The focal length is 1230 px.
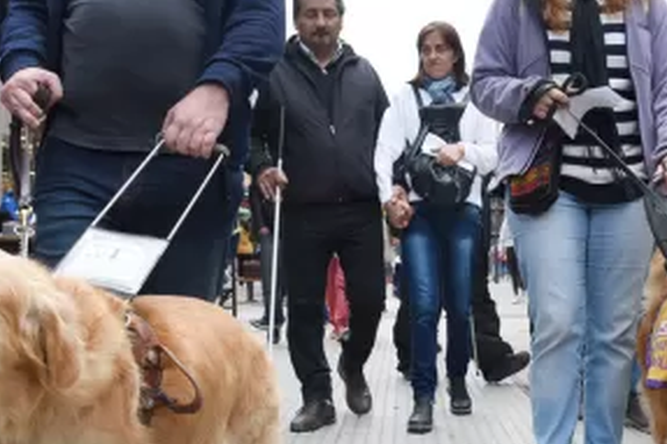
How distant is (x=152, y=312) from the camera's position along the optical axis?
10.1 feet

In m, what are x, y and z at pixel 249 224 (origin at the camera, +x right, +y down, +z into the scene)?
(-1.18, 0.03, 17.85)

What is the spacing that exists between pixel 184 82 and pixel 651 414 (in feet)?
5.89

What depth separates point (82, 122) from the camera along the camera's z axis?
11.9ft

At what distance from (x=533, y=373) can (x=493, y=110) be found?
3.07ft

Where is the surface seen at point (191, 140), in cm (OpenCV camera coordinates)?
(-38, -22, 334)

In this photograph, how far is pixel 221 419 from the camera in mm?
3216

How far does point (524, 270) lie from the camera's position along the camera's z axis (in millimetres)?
4457

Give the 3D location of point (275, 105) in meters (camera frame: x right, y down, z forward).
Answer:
(-0.30, -0.61, 6.48)

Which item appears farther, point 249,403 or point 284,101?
point 284,101

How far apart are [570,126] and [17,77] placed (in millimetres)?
1801

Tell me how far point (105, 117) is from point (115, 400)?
116 centimetres

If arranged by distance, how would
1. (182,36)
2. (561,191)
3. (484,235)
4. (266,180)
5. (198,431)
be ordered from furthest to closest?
1. (484,235)
2. (266,180)
3. (561,191)
4. (182,36)
5. (198,431)

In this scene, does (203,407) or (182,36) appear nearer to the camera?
(203,407)

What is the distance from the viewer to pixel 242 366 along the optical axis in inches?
134

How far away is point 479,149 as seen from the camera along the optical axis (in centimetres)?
672

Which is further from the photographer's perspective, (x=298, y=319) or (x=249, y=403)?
(x=298, y=319)

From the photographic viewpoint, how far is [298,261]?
646cm

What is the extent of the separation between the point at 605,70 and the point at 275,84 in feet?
8.33

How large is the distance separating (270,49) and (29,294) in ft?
4.39

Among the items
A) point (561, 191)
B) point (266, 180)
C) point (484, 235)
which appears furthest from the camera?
point (484, 235)

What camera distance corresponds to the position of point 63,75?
12.0ft

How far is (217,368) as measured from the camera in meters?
3.15
